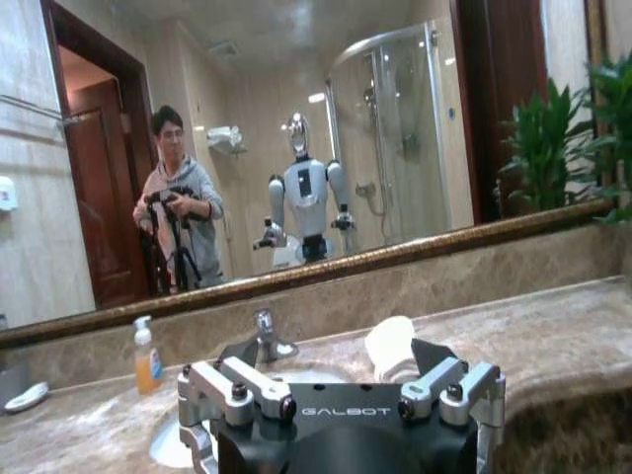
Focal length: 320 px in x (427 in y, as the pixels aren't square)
Give the 3D distance separating point column 243, row 208 and point column 91, row 44. Use meters.
Around 1.4 m.
Give the 3D distance separating point column 109, row 178 and point column 245, row 207. Use meters.
Around 1.1 m.
Give the 3D distance separating point column 140, row 115 and point column 610, row 362. Use meters.
Around 2.3 m.
Going by depth from the camera, is point column 140, row 115 the nearer one relative to point column 245, row 207? Reply YES or NO.
YES.
Does point column 109, row 178 or point column 610, row 362 sit farther from the camera?
Point column 109, row 178.
